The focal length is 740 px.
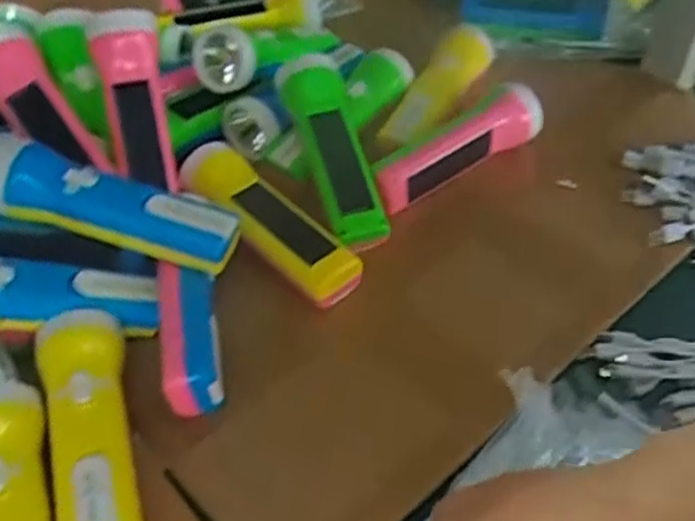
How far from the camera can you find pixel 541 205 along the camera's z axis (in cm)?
60.1

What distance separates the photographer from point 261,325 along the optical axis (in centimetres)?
53.3

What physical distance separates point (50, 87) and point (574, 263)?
1.332 feet

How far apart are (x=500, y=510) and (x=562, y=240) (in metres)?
0.240

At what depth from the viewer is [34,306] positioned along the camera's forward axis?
46.5 centimetres

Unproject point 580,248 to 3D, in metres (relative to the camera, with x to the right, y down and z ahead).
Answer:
(0.168, -0.009, 0.533)

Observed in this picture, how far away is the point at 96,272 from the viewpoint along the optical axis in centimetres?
49.2

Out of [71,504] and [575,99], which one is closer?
[71,504]

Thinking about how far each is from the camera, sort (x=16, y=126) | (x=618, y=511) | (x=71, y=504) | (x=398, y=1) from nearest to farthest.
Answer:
(x=618, y=511) < (x=71, y=504) < (x=16, y=126) < (x=398, y=1)

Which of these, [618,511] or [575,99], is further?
[575,99]

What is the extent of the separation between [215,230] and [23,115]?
0.599 feet

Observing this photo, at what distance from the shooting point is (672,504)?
13.25 inches

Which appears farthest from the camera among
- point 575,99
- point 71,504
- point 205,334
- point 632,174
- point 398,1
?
point 398,1

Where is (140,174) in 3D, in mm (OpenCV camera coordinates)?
(-155, -64, 552)

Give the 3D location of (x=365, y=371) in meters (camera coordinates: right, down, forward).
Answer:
(0.013, 0.080, 0.528)

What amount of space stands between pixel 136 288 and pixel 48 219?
72mm

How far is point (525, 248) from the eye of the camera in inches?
21.30

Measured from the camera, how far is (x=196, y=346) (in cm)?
45.7

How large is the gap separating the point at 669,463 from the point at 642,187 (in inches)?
10.75

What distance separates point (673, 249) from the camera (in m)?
0.548

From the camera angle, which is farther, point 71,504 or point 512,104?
point 512,104

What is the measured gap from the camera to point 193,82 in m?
0.635

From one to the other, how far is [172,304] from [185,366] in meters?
0.051
